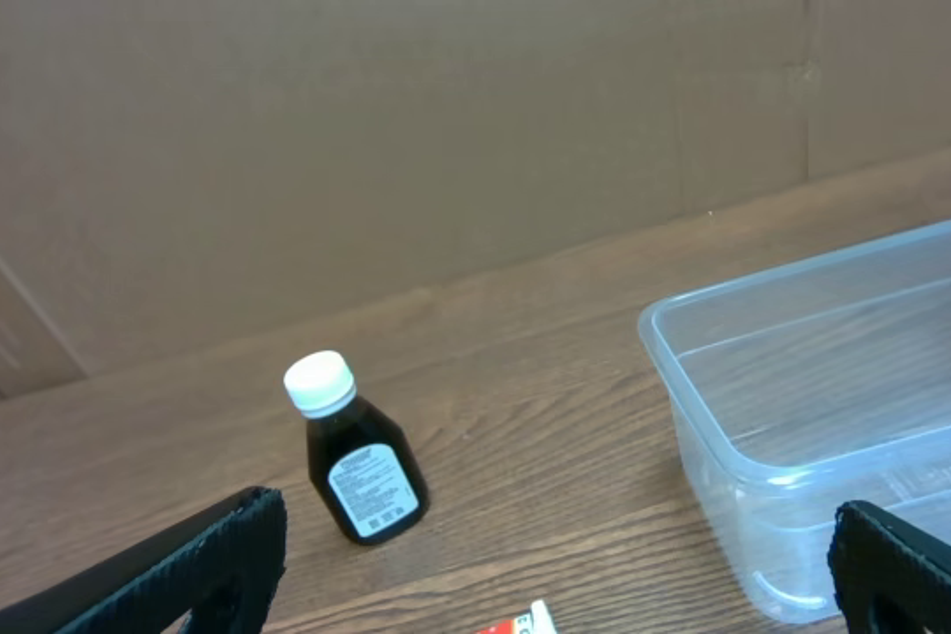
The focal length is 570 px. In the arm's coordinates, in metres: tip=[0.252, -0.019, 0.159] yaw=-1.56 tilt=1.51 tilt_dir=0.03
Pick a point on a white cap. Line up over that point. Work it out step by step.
White cap: at (317, 377)
Spot straight below the gripper: below the image
Offset right in the image ≈ -0.130 m
Offset up in the image ≈ 0.158 m
Image right, in the arm's axes = (cos(yaw), sin(yaw)) = (cos(-1.56), sin(-1.56)) = (0.011, -1.000)
Image up, in the arm's axes = (-sin(yaw), cos(yaw)) = (1.000, 0.011)
Move = offset right × image right + offset up × image up = -0.130 × (0.011, -1.000) + 0.158 × (1.000, 0.011) = (0.157, 0.132) m
Target = tip + move = (0.252, -0.019) + (0.157, 0.132) = (0.409, 0.113) m
Length of the move = √(0.157² + 0.132²) = 0.205 m
Lined up before moving (within 0.02 m)? 0.205 ≥ 0.02, so no
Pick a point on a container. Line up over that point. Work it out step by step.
Container: at (890, 372)
Spot straight below the gripper: below the image
Offset right in the image ≈ 0.174 m
Offset up in the image ≈ 0.220 m
Image right, in the arm's axes = (cos(yaw), sin(yaw)) = (cos(-1.56), sin(-1.56)) = (0.011, -1.000)
Image up, in the arm's axes = (-sin(yaw), cos(yaw)) = (1.000, 0.011)
Move = offset right × image right + offset up × image up = 0.174 × (0.011, -1.000) + 0.220 × (1.000, 0.011) = (0.222, -0.172) m
Target = tip + move = (0.252, -0.019) + (0.222, -0.172) = (0.474, -0.191) m
Length of the move = √(0.222² + (-0.172)²) = 0.281 m
Lined up before moving (within 0.02 m)? 0.281 ≥ 0.02, so no
